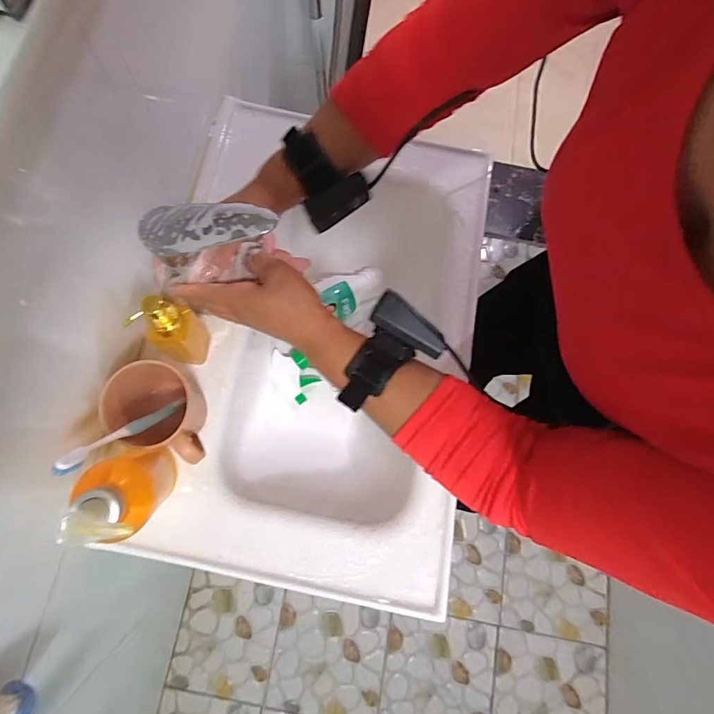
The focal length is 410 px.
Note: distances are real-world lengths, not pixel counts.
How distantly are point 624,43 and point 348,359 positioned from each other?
0.26 metres

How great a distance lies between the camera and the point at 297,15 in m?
0.73

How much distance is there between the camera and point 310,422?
62.1 cm

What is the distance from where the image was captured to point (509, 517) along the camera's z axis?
0.34 metres

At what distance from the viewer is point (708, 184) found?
0.651 ft

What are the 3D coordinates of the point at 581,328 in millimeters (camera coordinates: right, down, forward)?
(142, -20, 285)

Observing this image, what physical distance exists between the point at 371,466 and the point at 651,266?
428 millimetres

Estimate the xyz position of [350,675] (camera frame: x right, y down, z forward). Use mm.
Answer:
(-33, 878, 1194)

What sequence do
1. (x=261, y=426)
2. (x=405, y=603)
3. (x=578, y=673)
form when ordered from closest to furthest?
(x=405, y=603)
(x=261, y=426)
(x=578, y=673)

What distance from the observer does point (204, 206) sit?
0.33m

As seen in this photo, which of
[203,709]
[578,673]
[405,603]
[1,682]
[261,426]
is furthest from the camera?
[578,673]

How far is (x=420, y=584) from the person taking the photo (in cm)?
48.4

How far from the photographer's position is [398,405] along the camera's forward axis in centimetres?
34.6

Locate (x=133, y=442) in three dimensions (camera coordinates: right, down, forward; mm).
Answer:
(-209, 78, 363)

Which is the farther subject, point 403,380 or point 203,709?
point 203,709

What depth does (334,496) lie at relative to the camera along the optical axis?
53.3cm

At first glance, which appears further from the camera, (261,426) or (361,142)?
(261,426)

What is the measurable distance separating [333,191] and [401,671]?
132.2cm

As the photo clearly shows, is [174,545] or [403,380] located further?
[174,545]

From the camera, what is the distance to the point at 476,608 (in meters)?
1.26

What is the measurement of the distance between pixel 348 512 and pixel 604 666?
118.1 centimetres

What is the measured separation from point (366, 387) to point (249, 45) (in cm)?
74.9

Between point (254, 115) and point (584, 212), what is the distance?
481mm
